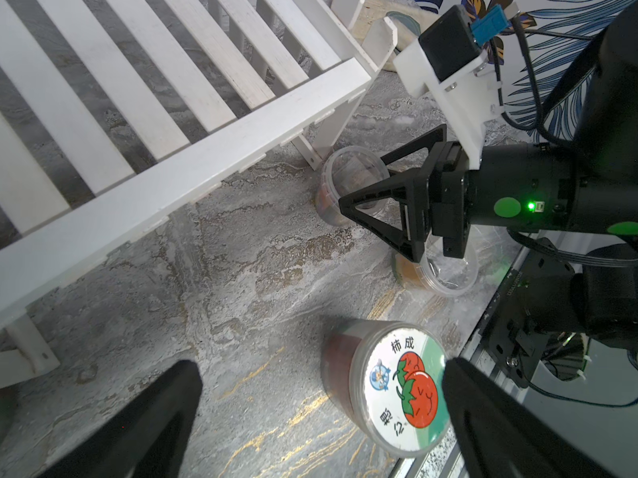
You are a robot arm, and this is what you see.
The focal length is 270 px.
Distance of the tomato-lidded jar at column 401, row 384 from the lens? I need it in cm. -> 20.0
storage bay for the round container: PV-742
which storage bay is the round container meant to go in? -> bay PV-742
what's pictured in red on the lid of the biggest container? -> cartoon tomatoes or similar red fruit
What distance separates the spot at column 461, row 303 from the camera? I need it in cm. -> 33.4
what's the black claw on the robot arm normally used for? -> it's used for gripping and picking things up.
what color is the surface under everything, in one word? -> gray
